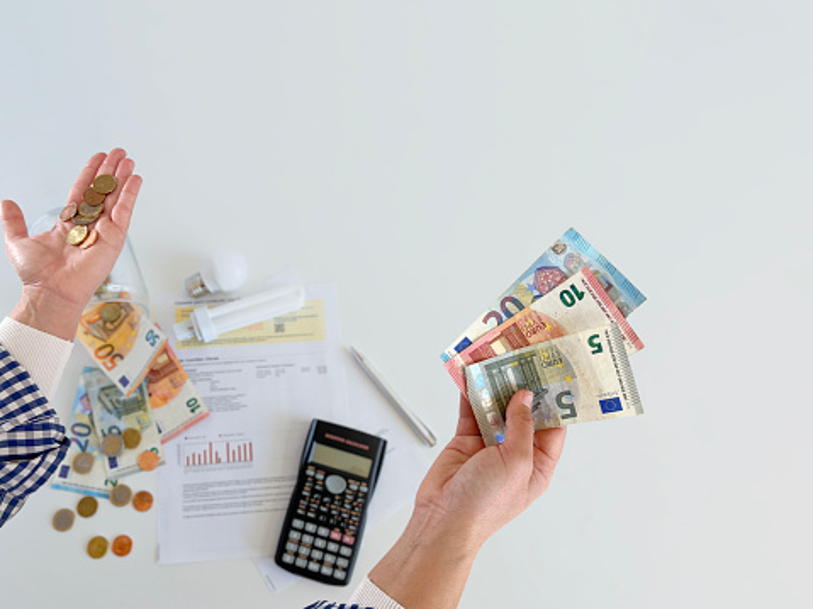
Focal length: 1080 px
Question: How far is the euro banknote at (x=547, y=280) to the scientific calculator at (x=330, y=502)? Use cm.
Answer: 26.6 centimeters.

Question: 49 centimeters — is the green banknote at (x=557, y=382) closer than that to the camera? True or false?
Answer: False.

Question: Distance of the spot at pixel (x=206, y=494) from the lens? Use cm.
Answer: 93.3 centimeters.

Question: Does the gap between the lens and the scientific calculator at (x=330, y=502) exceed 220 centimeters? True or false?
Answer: False.

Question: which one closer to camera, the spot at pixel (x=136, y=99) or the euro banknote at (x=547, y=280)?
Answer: The euro banknote at (x=547, y=280).

